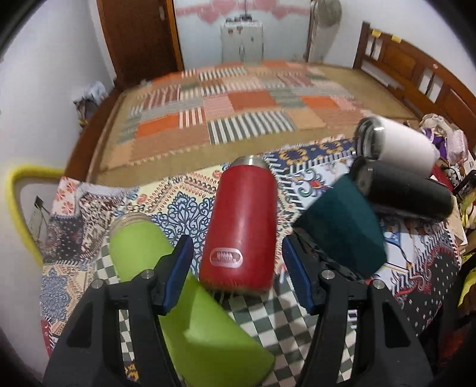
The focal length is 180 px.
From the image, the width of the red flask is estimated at 53 millimeters.
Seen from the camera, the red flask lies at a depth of 125 millimeters.
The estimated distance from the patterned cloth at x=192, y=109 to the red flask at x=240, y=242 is 677 millimeters.
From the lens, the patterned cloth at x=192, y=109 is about 664 millimeters away.
